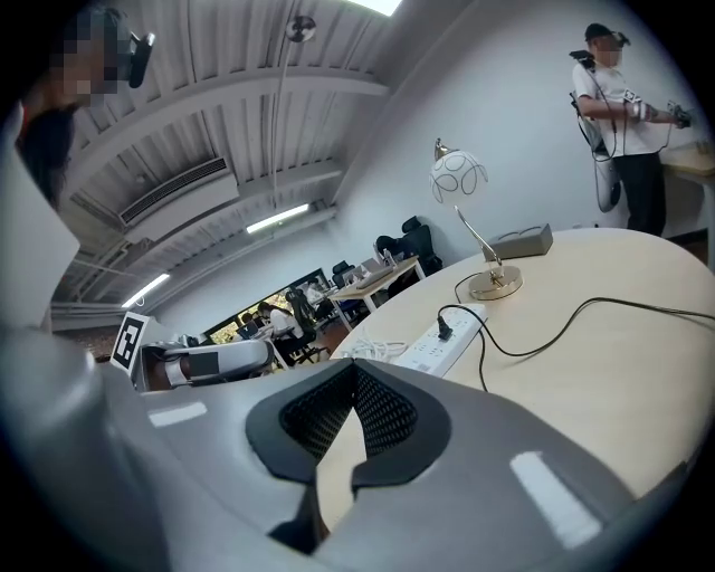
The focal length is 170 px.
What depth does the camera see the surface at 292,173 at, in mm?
I'd estimate 2392 mm.
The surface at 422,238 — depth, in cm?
Looks like 199.5 cm.
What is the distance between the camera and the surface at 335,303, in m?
Looks like 2.270 m.
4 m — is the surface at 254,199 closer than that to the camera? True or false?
true
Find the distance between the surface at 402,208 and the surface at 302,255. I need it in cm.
I'd say 255.2 cm.
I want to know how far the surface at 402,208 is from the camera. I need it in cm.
Roughly 225.2 cm.
